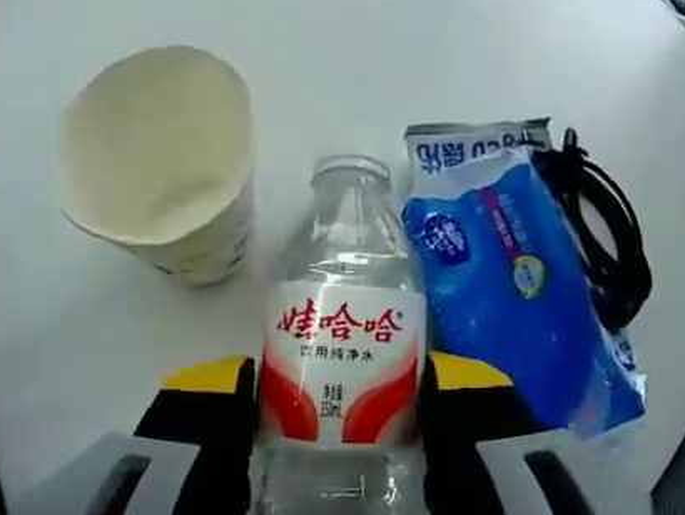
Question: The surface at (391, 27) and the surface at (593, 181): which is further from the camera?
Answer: I'd go with the surface at (391, 27).

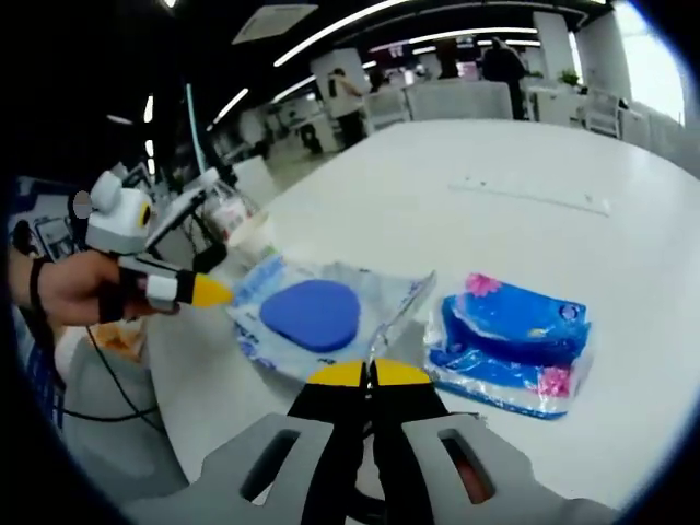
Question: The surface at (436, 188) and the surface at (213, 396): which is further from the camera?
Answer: I'd go with the surface at (436, 188).

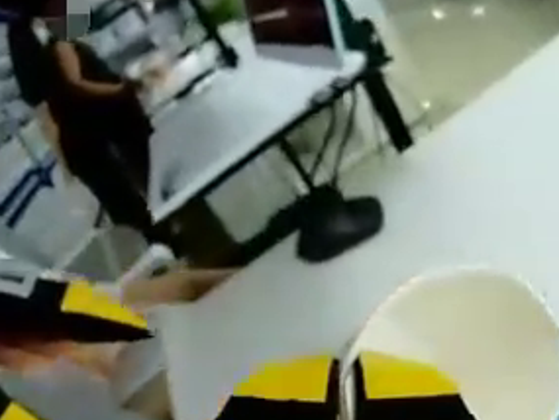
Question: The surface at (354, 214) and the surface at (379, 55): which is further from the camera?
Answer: I'd go with the surface at (379, 55).

